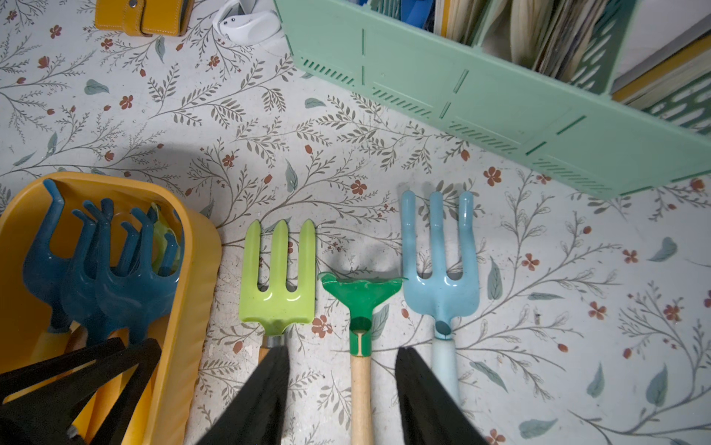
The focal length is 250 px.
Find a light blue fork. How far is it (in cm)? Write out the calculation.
Location: (440, 297)
Edges: (405, 298), (478, 296)
Apparent size = √((478 - 405)² + (298 - 296)²) = 73 px
Real size ≈ 6.4 cm
Depth = focal length × real size / apparent size = 250 × 6.4 / 73 = 21.9 cm
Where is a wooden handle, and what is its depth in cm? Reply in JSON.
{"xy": [361, 413], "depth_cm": 19.9}
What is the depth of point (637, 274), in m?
0.220
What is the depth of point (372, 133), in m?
0.260
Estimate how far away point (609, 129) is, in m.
0.168
